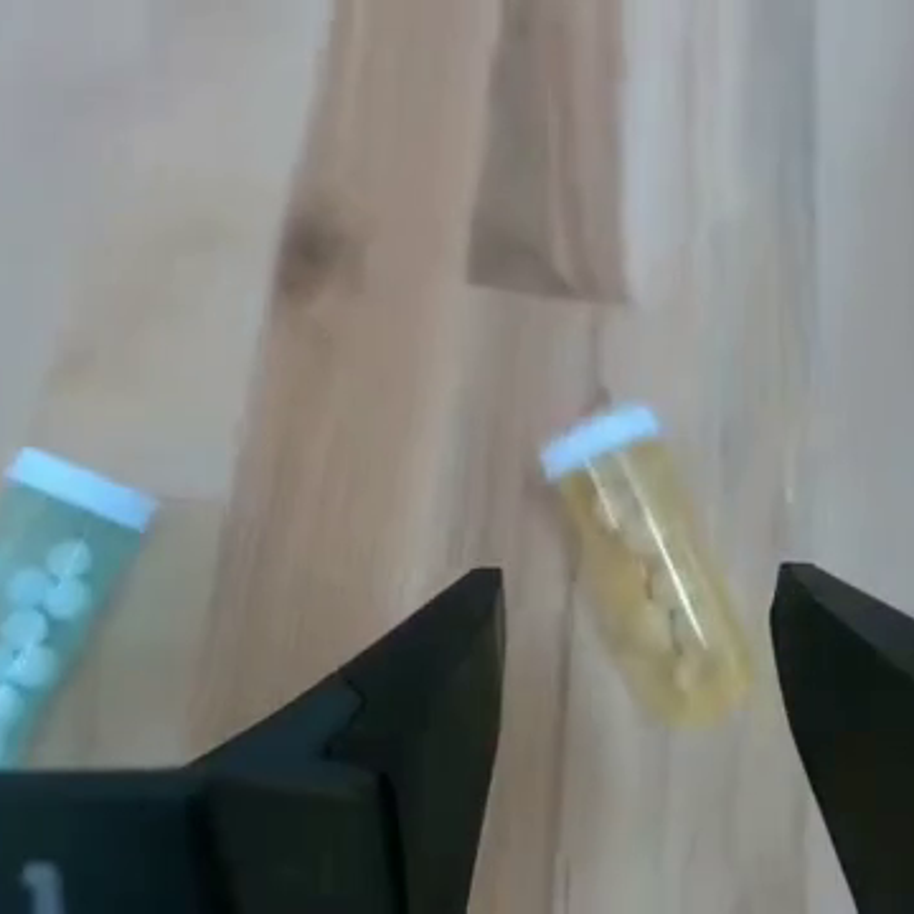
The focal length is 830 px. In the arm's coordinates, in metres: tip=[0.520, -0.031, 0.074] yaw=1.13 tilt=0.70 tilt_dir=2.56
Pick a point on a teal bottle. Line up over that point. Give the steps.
Teal bottle: pixel (8, 605)
Going straight down, the gripper lands at: (564, 656)
Error right in the image ≈ -0.108 m
Error up in the image ≈ 0.006 m
Image right, in the arm's axes = (cos(yaw), sin(yaw)) = (cos(1.13), sin(1.13)) = (0.427, 0.904)
Image up, in the arm's axes = (-sin(yaw), cos(yaw)) = (-0.904, 0.427)
Move = error right × image right + error up × image up = -0.108 × (0.427, 0.904) + 0.006 × (-0.904, 0.427) = (-0.052, -0.095) m
Target = tip + move = (0.520, -0.031) + (-0.052, -0.095) = (0.468, -0.126) m
Length of the move = √((-0.052)² + (-0.095)²) = 0.108 m
Already lined up (within 0.02 m)? 0.108 ≥ 0.02, so no
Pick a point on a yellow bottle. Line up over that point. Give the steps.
Yellow bottle: pixel (646, 582)
Going straight down, the gripper lands at: (564, 656)
Error right in the image ≈ 0.018 m
Error up in the image ≈ 0.017 m
Image right, in the arm's axes = (cos(yaw), sin(yaw)) = (cos(1.13), sin(1.13)) = (0.427, 0.904)
Image up, in the arm's axes = (-sin(yaw), cos(yaw)) = (-0.904, 0.427)
Move = error right × image right + error up × image up = 0.018 × (0.427, 0.904) + 0.017 × (-0.904, 0.427) = (-0.008, 0.024) m
Target = tip + move = (0.520, -0.031) + (-0.008, 0.024) = (0.512, -0.007) m
Length of the move = √((-0.008)² + 0.024²) = 0.025 m
Already lined up (within 0.02 m)? 0.025 ≥ 0.02, so no
